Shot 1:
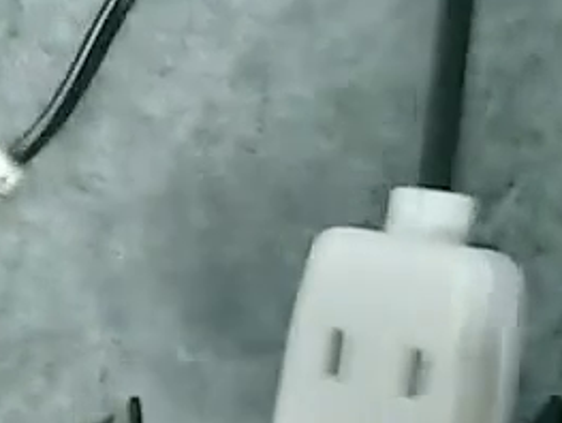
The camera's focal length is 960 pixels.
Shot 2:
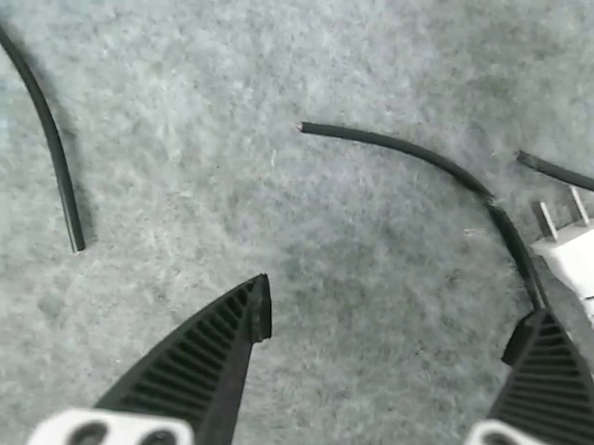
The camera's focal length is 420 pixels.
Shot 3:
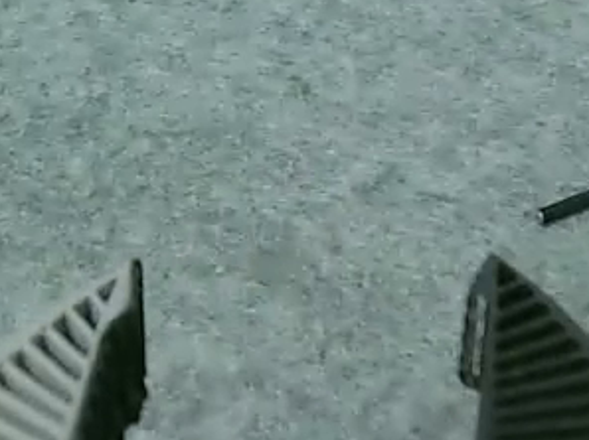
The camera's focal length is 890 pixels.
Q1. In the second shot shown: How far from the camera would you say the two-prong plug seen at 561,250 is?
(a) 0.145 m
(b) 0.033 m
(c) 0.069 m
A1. a

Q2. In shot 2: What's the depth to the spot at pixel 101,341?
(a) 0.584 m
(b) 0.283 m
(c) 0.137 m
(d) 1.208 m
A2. c

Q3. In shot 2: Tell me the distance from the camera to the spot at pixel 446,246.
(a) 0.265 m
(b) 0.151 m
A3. b

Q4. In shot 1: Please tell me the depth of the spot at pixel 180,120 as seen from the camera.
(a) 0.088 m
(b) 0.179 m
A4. b

